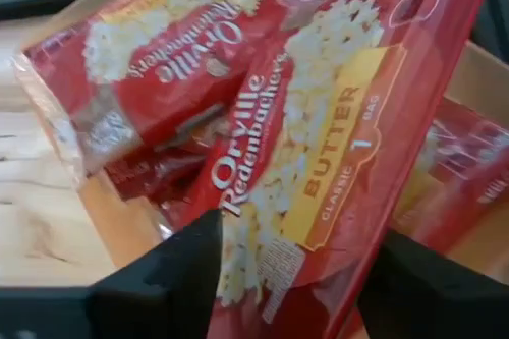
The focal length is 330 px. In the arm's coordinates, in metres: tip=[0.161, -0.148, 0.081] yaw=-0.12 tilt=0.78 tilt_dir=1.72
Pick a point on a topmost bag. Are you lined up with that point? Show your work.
Topmost bag: pixel (331, 175)
Going straight down, the gripper lands at: (283, 222)
Offset right in the image ~ 0.017 m
Offset up in the image ~ 0.005 m
Image right, in the arm's axes = (cos(yaw), sin(yaw)) = (cos(-0.12), sin(-0.12)) = (0.993, -0.120)
Image up, in the arm's axes = (-sin(yaw), cos(yaw)) = (0.120, 0.993)
Move = offset right * image right + offset up * image up = 0.017 * (0.993, -0.120) + 0.005 * (0.120, 0.993) = (0.017, 0.003) m
New position = tip + move = (0.161, -0.148) + (0.017, 0.003) = (0.178, -0.145) m
Distance to move = sqrt(0.017**2 + 0.003**2) = 0.017 m
Lined up (within 0.02 m)? 0.017 < 0.02, so yes
